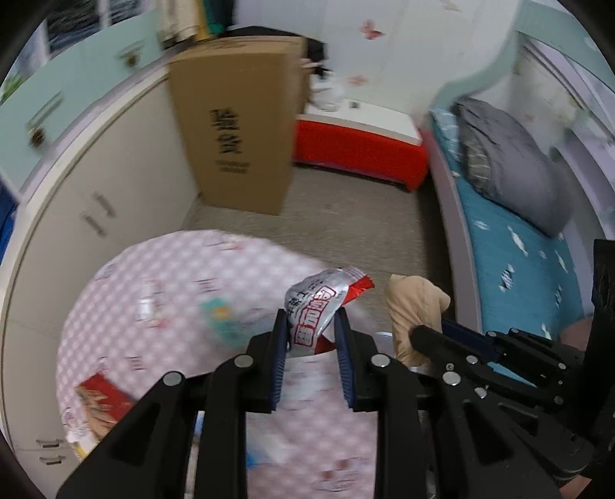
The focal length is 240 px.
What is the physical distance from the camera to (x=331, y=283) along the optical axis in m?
0.120

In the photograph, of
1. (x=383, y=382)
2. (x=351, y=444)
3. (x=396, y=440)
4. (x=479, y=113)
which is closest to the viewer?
(x=396, y=440)

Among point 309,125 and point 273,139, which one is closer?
point 273,139

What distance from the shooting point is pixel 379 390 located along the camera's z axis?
0.222 ft

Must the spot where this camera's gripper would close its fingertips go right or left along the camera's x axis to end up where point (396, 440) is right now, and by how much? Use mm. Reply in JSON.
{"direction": "right", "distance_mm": 22}

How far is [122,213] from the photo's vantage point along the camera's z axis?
1.962 ft

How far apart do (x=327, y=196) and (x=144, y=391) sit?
1.246 meters

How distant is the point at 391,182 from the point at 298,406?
57.41 inches

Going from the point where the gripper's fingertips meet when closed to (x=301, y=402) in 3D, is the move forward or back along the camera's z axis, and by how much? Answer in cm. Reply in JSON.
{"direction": "forward", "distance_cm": 11.7}

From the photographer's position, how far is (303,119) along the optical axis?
107.7 cm

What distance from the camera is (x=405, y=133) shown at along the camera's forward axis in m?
1.077

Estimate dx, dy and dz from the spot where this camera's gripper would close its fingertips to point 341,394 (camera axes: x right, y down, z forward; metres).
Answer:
(0.040, 0.132, 0.125)

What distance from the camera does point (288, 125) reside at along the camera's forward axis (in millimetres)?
817

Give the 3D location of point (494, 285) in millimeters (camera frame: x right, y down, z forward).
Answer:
(678, 99, 673)

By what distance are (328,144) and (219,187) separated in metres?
0.609

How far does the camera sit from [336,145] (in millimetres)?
1160

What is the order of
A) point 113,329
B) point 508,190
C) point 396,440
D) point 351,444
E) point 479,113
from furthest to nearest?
1. point 479,113
2. point 508,190
3. point 113,329
4. point 351,444
5. point 396,440

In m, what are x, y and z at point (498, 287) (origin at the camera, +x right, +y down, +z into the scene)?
(0.703, 0.108, 0.672)

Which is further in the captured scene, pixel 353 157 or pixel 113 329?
pixel 353 157

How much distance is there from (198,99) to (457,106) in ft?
4.454

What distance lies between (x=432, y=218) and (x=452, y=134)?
543 millimetres

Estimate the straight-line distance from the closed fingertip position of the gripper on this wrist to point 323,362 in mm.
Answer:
171

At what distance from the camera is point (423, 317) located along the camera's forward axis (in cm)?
14.8

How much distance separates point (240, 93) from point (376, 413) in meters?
0.889

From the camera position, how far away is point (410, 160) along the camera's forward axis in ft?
3.799

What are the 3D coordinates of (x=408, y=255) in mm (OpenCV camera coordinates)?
(526, -18, 1189)

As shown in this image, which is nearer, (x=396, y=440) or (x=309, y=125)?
(x=396, y=440)
